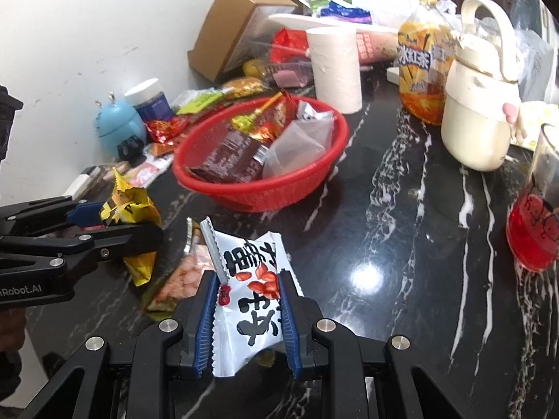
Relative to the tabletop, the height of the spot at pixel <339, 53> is 3.8 in.
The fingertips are 2.4 in off the tabletop.
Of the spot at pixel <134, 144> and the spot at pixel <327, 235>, the spot at pixel <134, 144> is higher.
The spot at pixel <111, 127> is 3.1 in above the tabletop.
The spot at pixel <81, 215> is 3.6 in above the tabletop.
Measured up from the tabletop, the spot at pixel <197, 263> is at 2.1 in.
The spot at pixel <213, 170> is 2.3 in above the tabletop.
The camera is 6.9 in above the tabletop.
